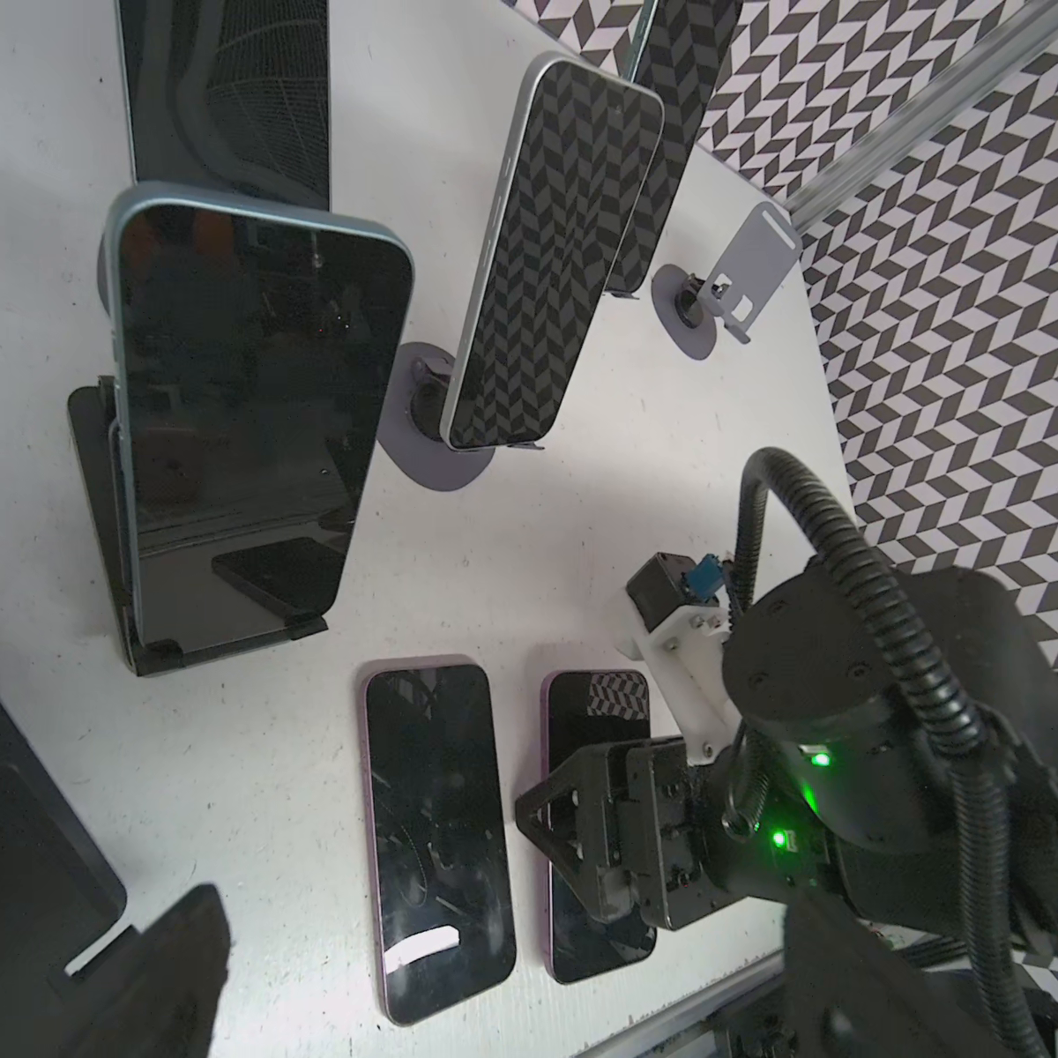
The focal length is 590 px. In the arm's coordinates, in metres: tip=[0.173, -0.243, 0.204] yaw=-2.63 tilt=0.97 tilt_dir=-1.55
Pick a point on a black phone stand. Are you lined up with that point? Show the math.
Black phone stand: at (92, 459)
Spot straight below the gripper: (222, 850)
Error right in the picture ≈ -0.072 m
Error up in the picture ≈ 0.141 m
Picture right, in the arm's axes = (cos(yaw), sin(yaw)) = (cos(-2.63), sin(-2.63)) = (-0.872, -0.490)
Picture up, in the arm's axes = (-sin(yaw), cos(yaw)) = (0.490, -0.872)
Move = error right · picture right + error up · picture up = -0.072 · (-0.872, -0.490) + 0.141 · (0.490, -0.872) = (0.132, -0.088) m
Goal = tip + move = (0.173, -0.243) + (0.132, -0.088) = (0.305, -0.331) m
Length of the move = √(0.132² + (-0.088)²) = 0.159 m
Lined up (within 0.02 m)? 0.159 ≥ 0.02, so no
